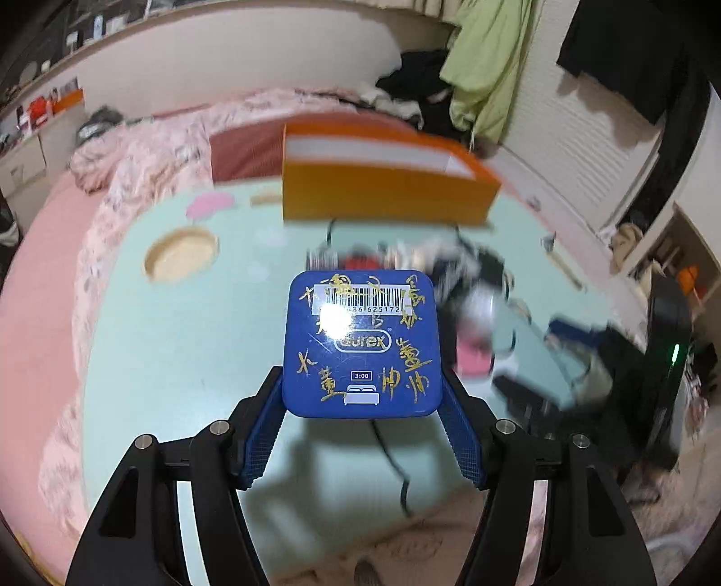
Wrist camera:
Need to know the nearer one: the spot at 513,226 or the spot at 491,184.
The spot at 491,184
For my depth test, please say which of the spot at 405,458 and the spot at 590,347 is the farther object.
The spot at 590,347
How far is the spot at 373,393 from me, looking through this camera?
~0.095 metres
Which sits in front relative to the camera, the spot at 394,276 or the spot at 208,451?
The spot at 208,451
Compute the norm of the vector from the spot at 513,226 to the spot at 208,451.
~0.407 metres
